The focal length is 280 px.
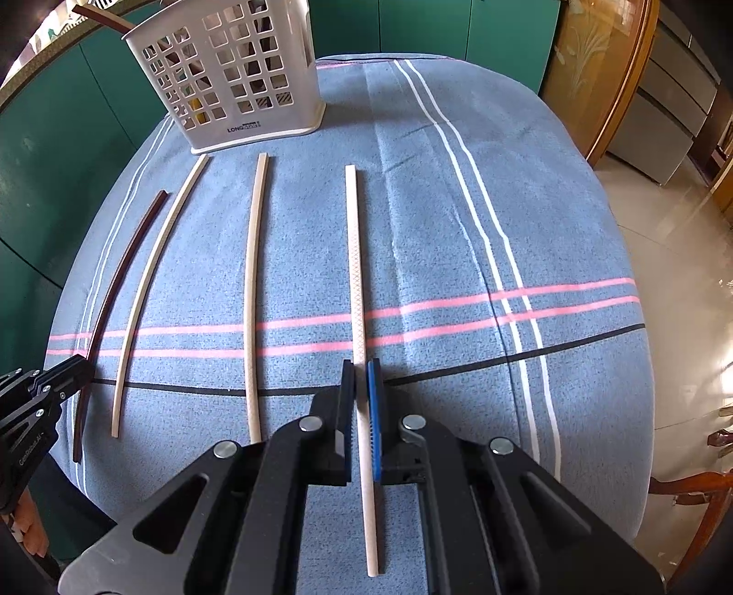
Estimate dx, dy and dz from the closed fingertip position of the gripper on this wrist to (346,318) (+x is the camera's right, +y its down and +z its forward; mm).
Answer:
(-10, -26, 11)

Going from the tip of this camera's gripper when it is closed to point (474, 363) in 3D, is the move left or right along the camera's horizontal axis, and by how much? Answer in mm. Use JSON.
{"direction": "right", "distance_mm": 52}

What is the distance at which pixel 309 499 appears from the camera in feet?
0.336

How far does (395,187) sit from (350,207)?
1.34 inches

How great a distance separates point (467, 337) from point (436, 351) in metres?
0.018

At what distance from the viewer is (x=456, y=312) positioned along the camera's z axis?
0.137 m

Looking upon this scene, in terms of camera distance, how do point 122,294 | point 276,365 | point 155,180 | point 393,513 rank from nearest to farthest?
point 393,513 → point 276,365 → point 122,294 → point 155,180

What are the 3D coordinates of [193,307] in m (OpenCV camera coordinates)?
(-0.102, 0.006, 0.147)

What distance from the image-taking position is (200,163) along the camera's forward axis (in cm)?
20.0

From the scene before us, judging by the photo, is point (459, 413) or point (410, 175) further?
point (410, 175)

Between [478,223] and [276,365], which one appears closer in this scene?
[276,365]

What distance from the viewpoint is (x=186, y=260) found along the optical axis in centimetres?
16.1

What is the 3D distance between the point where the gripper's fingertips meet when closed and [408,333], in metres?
0.028

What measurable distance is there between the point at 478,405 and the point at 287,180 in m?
0.186

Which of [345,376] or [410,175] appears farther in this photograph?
[410,175]

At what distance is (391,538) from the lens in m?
0.092

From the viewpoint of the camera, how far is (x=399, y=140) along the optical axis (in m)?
0.194

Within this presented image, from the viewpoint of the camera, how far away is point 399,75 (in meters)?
0.237

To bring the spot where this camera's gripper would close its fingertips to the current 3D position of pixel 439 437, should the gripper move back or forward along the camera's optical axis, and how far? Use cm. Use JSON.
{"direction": "back", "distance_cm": 6.0}

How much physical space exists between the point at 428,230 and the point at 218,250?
0.432 ft

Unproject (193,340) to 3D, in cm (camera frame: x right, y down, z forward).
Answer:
(-9.7, 2.5, 13.8)

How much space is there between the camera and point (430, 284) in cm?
14.4

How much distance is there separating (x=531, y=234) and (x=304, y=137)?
19.0 cm

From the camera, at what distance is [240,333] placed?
0.139 m

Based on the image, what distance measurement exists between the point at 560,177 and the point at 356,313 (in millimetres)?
200

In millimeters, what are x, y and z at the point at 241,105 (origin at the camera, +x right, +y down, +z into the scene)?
(-100, -157, 175)

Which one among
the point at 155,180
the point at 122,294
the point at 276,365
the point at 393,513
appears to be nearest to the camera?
the point at 393,513
